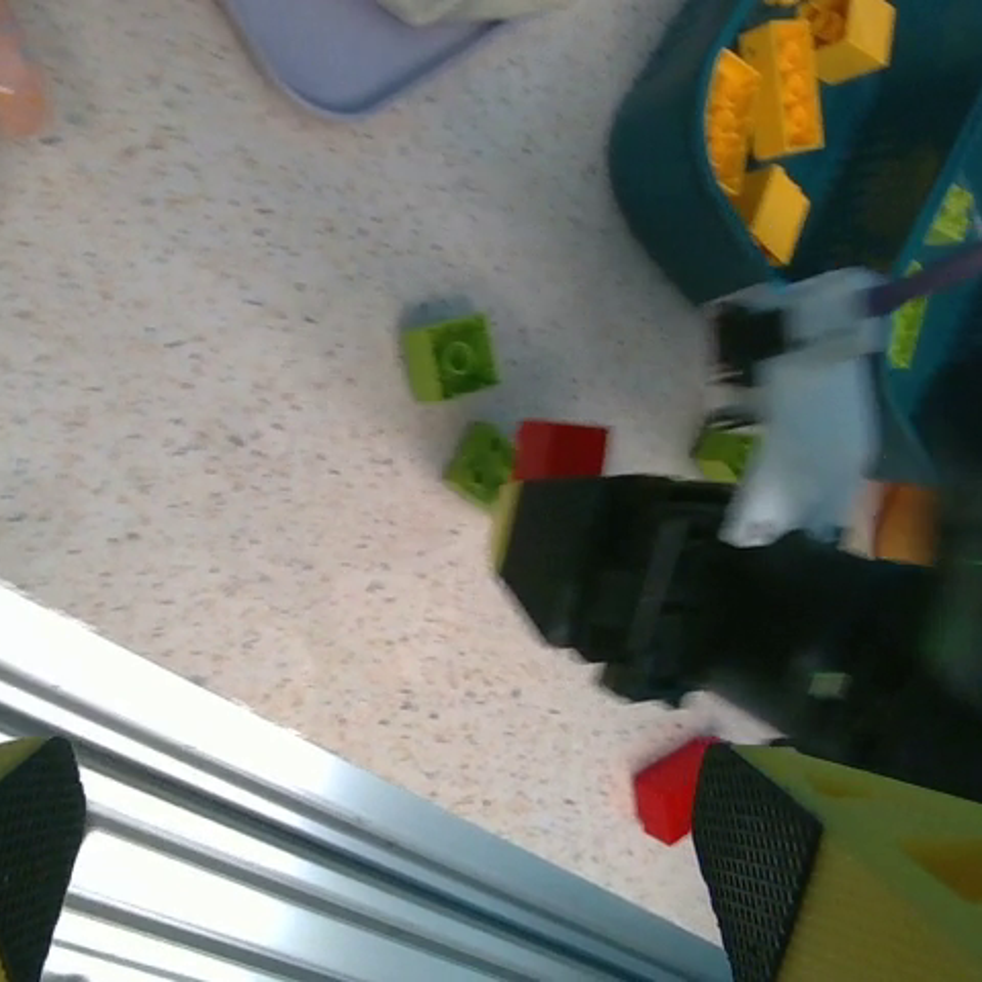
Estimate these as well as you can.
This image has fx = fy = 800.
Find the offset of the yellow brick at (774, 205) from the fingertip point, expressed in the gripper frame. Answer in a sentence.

The gripper-frame move from the fingertips to the yellow brick at (774, 205) is 19.3 centimeters right, 2.0 centimeters up and 35.6 centimeters forward.

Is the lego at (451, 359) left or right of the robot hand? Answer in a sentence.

To reach the lego at (451, 359), the hand has to go right.

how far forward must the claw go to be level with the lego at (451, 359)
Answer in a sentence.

Counting only the direction the gripper points, the lego at (451, 359) is ahead of the jaw tips by 25.4 centimeters.

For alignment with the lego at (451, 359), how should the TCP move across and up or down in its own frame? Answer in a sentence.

The sideways and vertical offset from the gripper's axis to the lego at (451, 359) is 2.5 centimeters right and 3.0 centimeters down.

